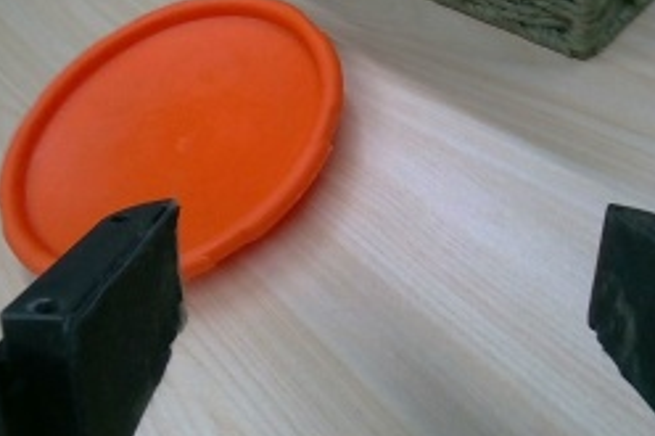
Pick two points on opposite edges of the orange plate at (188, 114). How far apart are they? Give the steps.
True size: about 14.6 cm
Edges: (12, 243), (331, 45)
Apparent size = sqrt((331 - 12)^2 + (243 - 45)^2) = 375 px
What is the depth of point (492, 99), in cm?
21.5
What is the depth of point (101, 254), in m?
0.077
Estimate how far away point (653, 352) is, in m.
0.083
